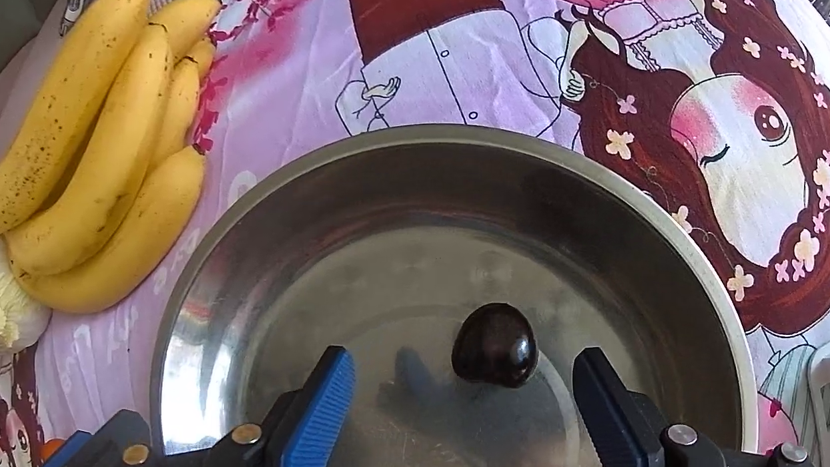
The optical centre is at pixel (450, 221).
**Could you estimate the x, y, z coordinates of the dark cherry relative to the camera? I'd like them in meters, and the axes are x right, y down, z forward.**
[0.011, 0.033, 0.130]

